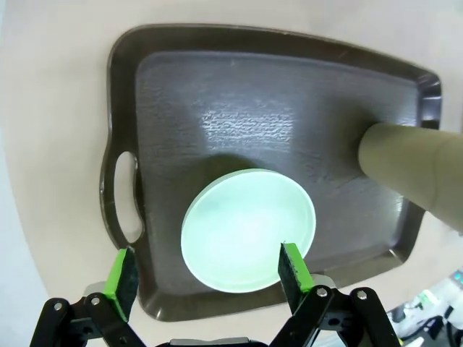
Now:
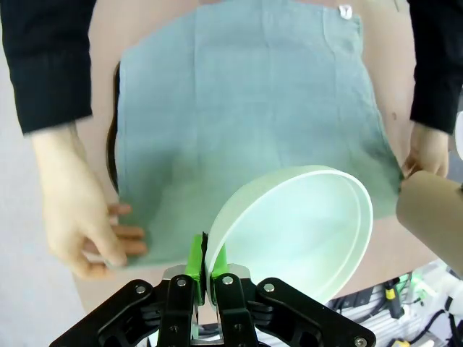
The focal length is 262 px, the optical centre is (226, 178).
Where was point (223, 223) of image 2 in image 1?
moved
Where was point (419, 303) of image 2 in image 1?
[419, 307]
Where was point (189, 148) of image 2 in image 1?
hidden
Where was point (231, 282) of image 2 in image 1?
on the gripper
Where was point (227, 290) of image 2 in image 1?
on the gripper
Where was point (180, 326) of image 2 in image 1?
on the gripper
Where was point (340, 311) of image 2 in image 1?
hidden
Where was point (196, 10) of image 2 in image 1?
out of view
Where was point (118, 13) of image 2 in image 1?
out of view
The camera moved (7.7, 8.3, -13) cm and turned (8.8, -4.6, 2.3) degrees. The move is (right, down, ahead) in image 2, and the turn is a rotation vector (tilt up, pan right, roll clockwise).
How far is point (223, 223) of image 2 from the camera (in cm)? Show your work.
Same point in image 1: it moved, so can't triangulate
Estimated depth ≈ 13.1 cm
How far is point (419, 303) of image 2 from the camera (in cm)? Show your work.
Same point in image 1: (419, 307)
Lens distortion: too large to triangulate
Estimated depth ≈ 66.1 cm
